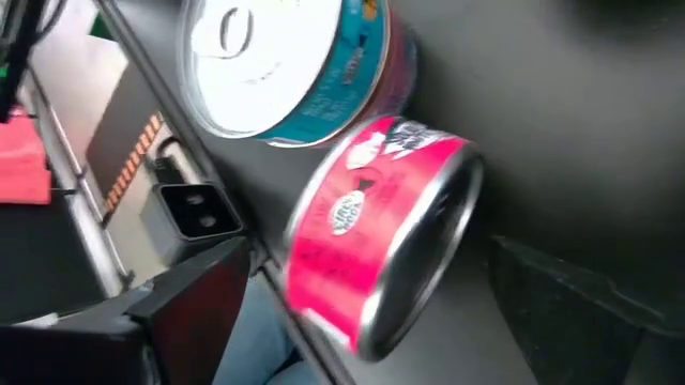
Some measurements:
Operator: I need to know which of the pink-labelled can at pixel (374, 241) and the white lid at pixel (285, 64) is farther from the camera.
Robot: The white lid
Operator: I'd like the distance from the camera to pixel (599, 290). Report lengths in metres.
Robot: 0.072 m
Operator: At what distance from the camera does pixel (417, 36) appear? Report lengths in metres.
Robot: 0.172 m
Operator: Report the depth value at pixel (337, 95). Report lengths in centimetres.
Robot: 12.5 cm
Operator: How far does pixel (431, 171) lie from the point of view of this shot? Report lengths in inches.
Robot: 3.8 in
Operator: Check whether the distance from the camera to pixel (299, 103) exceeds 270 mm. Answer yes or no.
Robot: No
